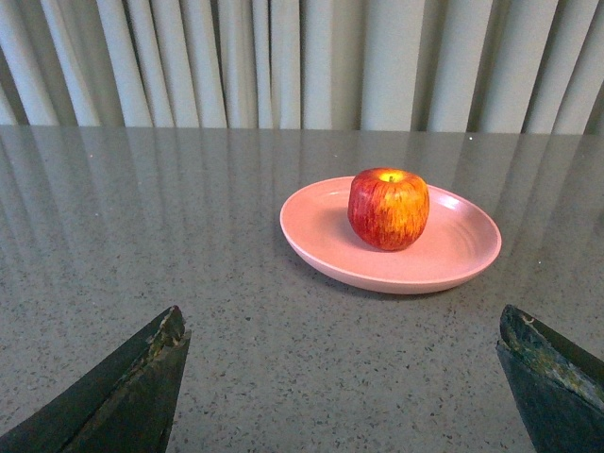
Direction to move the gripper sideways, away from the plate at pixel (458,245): left.
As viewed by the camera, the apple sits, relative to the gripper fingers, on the right.
